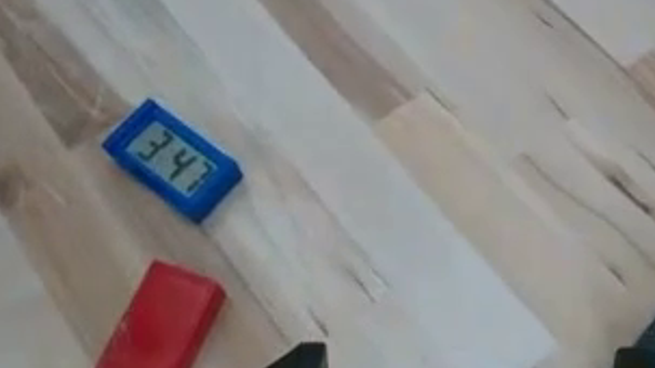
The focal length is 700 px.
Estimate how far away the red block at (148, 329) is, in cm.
31.6
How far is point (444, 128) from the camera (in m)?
0.369
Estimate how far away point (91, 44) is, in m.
0.390
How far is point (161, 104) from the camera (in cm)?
37.4
